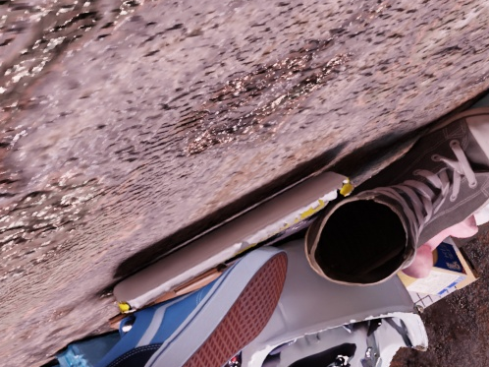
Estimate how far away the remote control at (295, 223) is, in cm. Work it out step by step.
Edges: (245, 249), (340, 193)
Physical size parallel to the image plane: about 10.5 cm
Apparent size = sqrt((340 - 245)^2 + (249 - 193)^2) = 110 px
Focal length: about 900 px
Depth = focal length * physical size / apparent size = 900 * 10.5 / 110 = 85.9 cm
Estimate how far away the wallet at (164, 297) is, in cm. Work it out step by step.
Edges: (108, 321), (223, 268)
Physical size parallel to the image plane: about 12.9 cm
Apparent size = sqrt((223 - 108)^2 + (321 - 268)^2) = 127 px
Depth = focal length * physical size / apparent size = 900 * 12.9 / 127 = 91.4 cm
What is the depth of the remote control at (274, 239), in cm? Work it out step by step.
Edges: (225, 264), (313, 221)
Physical size parallel to the image plane: about 9.8 cm
Apparent size = sqrt((313 - 225)^2 + (264 - 221)^2) = 98 px
Depth = focal length * physical size / apparent size = 900 * 9.8 / 98 = 90.0 cm
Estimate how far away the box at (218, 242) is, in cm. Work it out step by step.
Edges: (116, 302), (347, 177)
Physical size parallel to the image plane: about 21.9 cm
Apparent size = sqrt((347 - 116)^2 + (302 - 177)^2) = 263 px
Depth = focal length * physical size / apparent size = 900 * 21.9 / 263 = 74.9 cm
